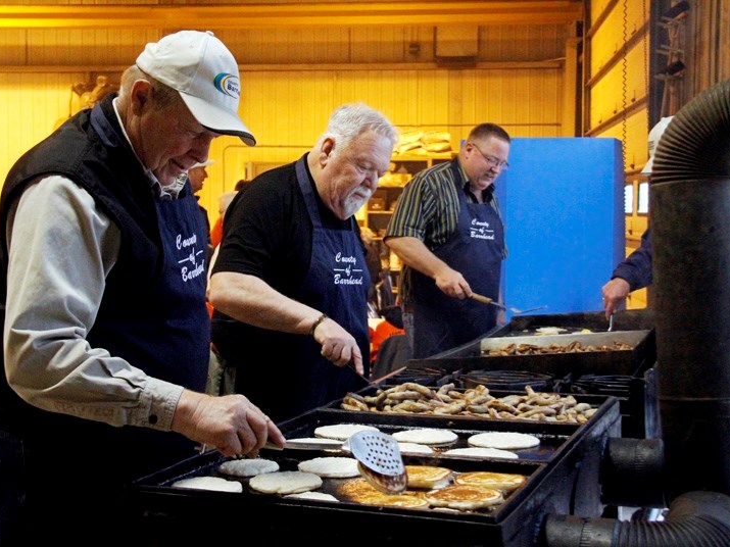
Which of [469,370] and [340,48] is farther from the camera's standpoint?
[340,48]

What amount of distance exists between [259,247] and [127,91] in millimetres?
970

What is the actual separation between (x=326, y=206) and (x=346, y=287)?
0.27 meters

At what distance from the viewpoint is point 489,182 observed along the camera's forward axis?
5.00 m

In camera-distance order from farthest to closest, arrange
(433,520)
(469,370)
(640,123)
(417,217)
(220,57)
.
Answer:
(640,123) → (417,217) → (469,370) → (220,57) → (433,520)

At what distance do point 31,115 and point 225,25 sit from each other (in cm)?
355

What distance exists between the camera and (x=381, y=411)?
2.50 m

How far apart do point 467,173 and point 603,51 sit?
5414 mm

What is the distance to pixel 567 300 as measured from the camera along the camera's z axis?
639cm

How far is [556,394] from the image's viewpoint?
2858 millimetres

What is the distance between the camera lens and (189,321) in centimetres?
201

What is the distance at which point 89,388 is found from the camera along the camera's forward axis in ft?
5.13

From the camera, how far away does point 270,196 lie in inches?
113

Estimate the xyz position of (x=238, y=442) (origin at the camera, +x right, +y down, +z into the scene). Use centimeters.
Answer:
(-22, 30, 161)

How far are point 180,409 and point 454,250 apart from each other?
342 centimetres

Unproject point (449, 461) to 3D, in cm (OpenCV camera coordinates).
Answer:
(18, 40, 194)

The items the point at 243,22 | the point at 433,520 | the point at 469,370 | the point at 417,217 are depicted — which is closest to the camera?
the point at 433,520

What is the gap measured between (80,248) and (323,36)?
39.1 ft

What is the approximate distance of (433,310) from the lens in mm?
4842

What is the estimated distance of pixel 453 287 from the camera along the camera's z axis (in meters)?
4.50

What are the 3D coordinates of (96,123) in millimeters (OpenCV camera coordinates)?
(-545, -303, 1861)

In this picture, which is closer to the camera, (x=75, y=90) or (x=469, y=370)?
(x=469, y=370)

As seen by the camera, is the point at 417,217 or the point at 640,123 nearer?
the point at 417,217
